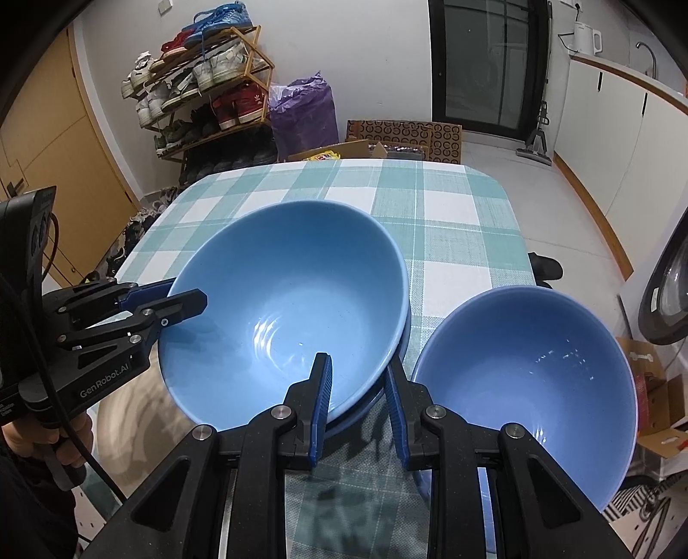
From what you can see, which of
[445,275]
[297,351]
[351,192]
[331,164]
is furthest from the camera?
[331,164]

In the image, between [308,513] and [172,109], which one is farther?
[172,109]

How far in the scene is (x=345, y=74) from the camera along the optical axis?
0.79 metres

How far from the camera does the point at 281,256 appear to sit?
0.22 m

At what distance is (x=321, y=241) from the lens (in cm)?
20.5

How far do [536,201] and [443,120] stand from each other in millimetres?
852

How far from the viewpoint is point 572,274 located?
77.6 centimetres

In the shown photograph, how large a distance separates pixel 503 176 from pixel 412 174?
116.1 cm

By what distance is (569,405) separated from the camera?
0.489 ft

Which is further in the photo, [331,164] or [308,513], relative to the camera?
[331,164]

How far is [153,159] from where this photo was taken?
4.129 feet

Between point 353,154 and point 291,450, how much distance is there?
993 millimetres

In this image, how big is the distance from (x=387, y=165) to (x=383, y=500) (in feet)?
1.58

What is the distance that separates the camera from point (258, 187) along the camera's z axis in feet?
1.46

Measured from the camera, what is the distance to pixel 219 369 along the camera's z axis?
171mm

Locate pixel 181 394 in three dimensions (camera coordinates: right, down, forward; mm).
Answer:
(-106, 58, 126)

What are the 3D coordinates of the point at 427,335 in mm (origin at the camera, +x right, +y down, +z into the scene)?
(66, 34, 239)
